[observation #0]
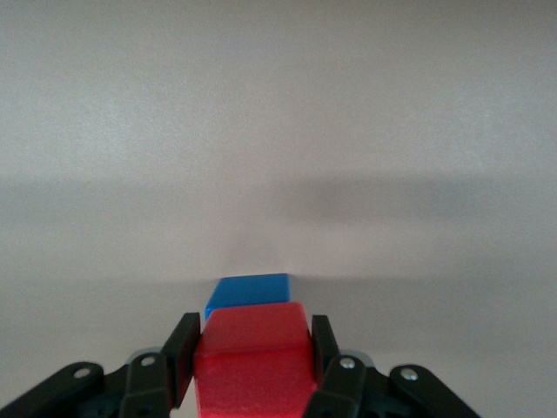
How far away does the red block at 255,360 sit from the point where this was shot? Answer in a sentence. It's 13.5 cm away.
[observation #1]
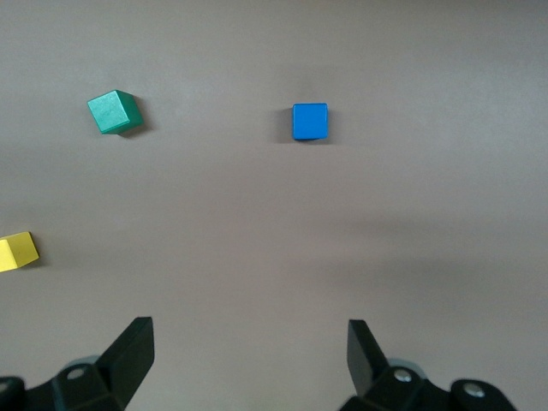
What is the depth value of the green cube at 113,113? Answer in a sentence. Its depth is about 47.6 cm.
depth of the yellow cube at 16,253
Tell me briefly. 52.9 cm or so.
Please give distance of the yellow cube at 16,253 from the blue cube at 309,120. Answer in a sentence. It's about 51.0 cm.
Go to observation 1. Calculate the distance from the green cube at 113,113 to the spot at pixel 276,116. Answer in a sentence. The distance is about 24.2 cm.
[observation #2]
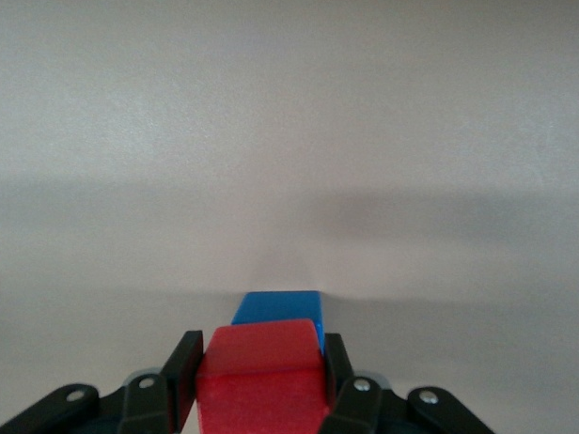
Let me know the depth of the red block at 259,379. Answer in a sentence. I'd say 13.2 cm.
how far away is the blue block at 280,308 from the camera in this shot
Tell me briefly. 21.0 cm from the camera.
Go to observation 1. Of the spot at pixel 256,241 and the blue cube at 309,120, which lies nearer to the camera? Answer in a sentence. The blue cube at 309,120 is nearer.
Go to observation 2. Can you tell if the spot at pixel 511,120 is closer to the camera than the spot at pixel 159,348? yes
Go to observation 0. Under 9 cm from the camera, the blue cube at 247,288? no
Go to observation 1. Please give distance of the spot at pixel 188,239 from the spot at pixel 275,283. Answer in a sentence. I'd say 16.8 cm.
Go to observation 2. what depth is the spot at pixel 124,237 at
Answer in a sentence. Its depth is about 23.8 cm.
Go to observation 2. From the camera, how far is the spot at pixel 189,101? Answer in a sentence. It's about 22.3 cm away.
